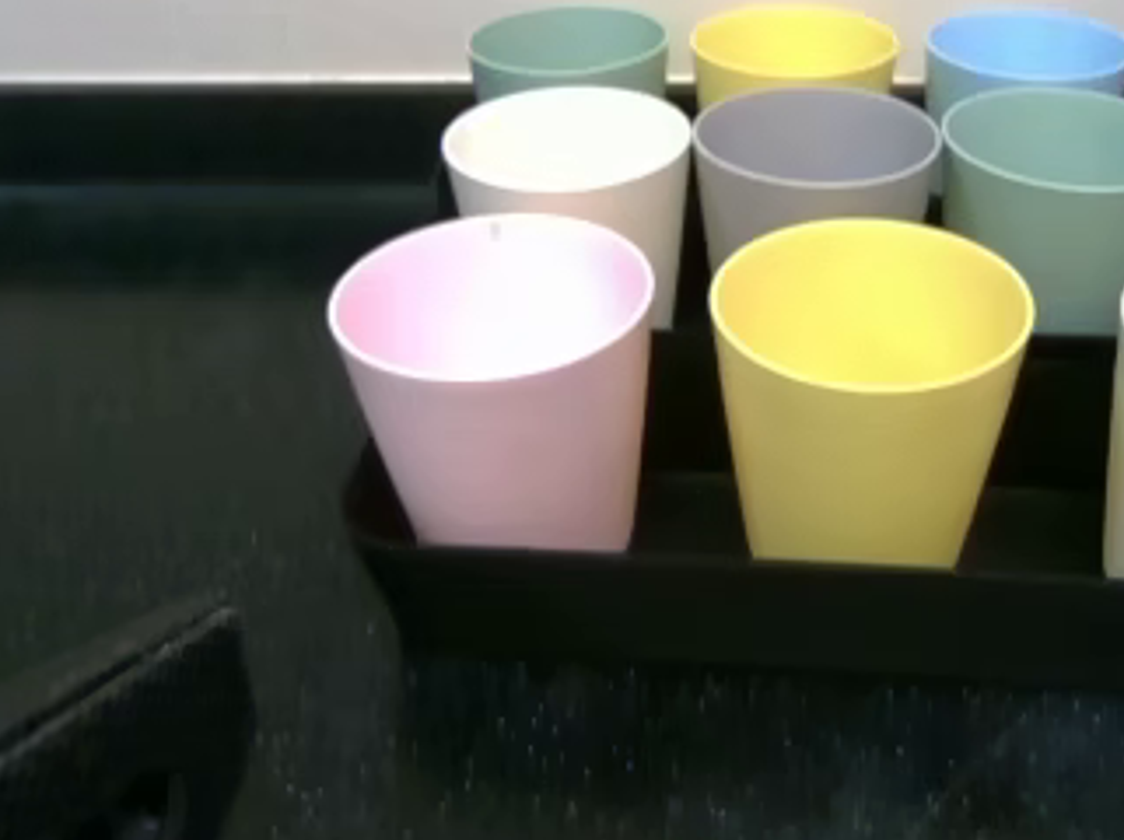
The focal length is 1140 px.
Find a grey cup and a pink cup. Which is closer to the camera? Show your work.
Grey cup: at (817, 152), depth ~ 39.0 cm
Pink cup: at (484, 316), depth ~ 31.3 cm
Comparison: 31.3 < 39.0
Answer: pink cup
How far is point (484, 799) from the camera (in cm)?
26.0
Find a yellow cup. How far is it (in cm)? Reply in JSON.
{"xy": [873, 309], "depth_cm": 31.1}
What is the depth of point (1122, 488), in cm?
28.2
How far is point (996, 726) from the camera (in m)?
0.276
